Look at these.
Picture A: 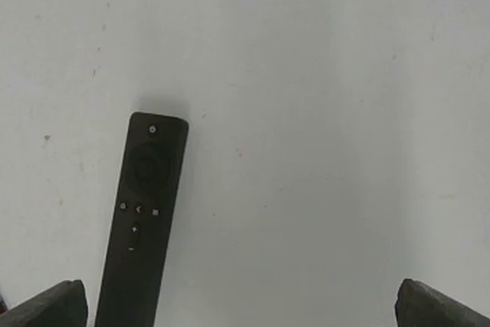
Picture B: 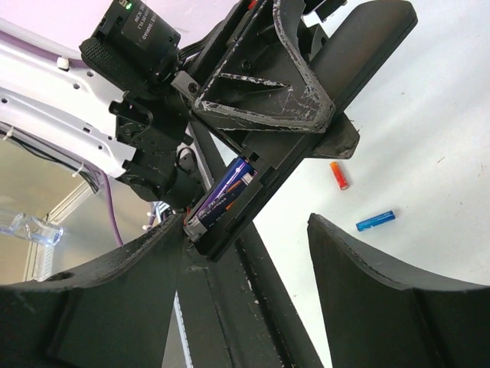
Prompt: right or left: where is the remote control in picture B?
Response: right

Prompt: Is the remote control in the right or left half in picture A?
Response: left

